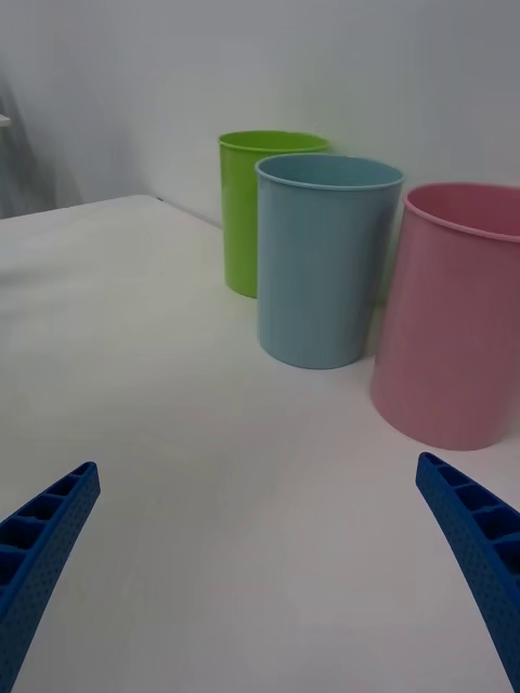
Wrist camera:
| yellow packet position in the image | Not in this picture. |
| farthest of the pink bin and pixel <205, 630> | The pink bin. |
